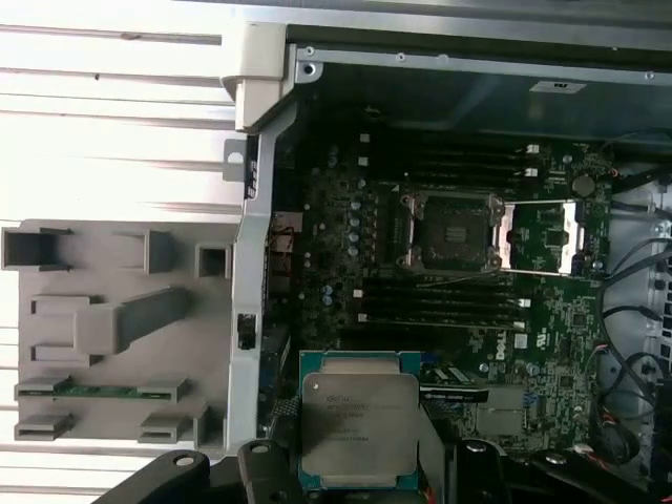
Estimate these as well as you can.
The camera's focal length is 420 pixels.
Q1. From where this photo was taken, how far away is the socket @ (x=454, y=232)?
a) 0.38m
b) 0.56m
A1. a) 0.38m

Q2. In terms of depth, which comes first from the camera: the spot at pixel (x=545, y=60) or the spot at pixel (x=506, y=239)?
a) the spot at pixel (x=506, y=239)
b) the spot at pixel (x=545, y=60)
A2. b) the spot at pixel (x=545, y=60)

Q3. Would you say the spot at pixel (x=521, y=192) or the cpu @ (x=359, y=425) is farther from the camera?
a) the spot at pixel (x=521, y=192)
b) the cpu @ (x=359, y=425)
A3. a) the spot at pixel (x=521, y=192)

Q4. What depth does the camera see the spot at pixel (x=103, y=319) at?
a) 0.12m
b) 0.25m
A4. b) 0.25m

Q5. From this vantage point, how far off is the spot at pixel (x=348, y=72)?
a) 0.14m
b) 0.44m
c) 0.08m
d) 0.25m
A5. d) 0.25m

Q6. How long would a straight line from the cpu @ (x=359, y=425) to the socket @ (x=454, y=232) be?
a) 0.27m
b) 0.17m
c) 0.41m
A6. a) 0.27m

